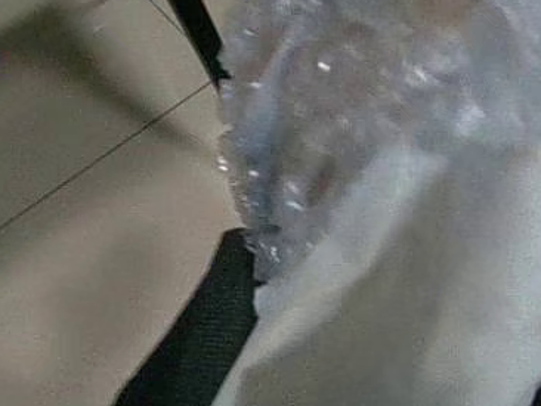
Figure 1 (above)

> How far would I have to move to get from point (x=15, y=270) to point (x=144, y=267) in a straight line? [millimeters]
190 millimetres.
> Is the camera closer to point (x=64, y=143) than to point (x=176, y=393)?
No.
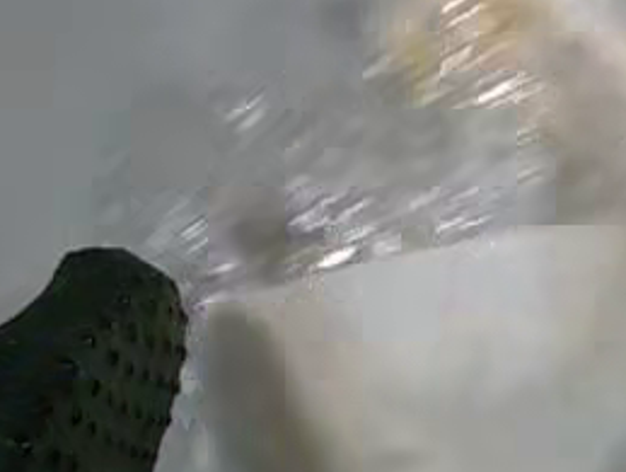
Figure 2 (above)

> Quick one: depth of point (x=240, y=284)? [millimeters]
124 millimetres.
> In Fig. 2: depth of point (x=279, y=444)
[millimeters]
105 millimetres.
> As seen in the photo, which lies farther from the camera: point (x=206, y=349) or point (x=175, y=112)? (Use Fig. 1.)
Point (x=175, y=112).
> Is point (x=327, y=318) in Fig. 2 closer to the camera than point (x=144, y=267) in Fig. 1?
Yes.
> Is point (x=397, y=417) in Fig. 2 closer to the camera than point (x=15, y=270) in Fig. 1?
Yes.
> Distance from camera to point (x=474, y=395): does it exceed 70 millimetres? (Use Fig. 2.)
Yes.
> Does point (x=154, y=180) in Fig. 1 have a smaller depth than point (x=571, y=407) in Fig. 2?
No.
